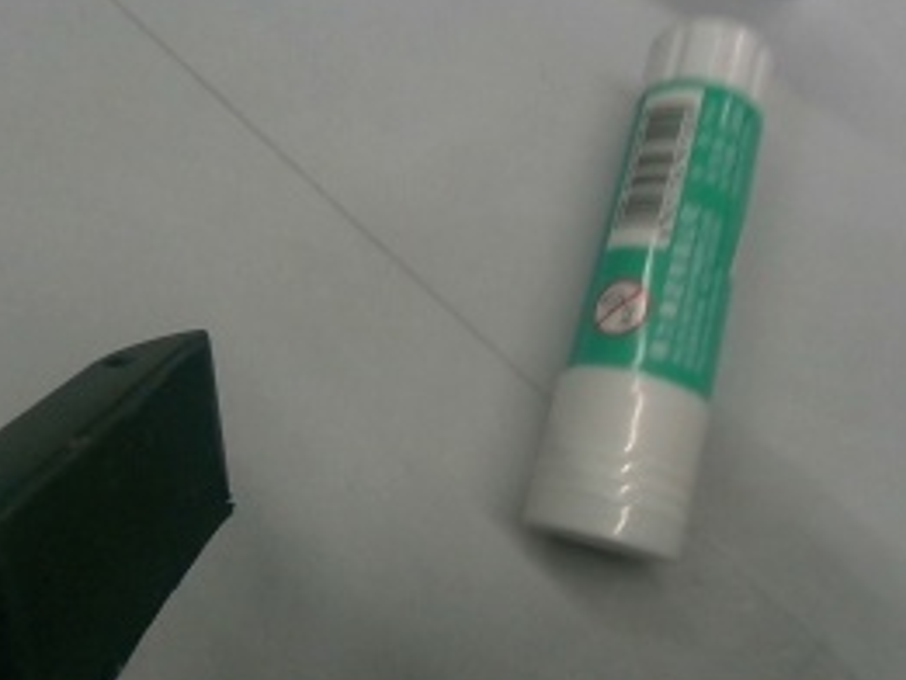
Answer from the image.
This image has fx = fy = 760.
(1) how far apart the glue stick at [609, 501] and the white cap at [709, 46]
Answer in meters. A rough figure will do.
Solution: approx. 0.09 m
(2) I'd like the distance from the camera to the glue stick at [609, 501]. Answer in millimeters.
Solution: approx. 119 mm
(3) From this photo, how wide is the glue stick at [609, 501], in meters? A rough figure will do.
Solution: approx. 0.02 m
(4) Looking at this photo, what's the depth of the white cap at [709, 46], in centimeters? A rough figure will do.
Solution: approx. 14 cm
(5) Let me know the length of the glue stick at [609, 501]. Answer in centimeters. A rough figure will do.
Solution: approx. 10 cm
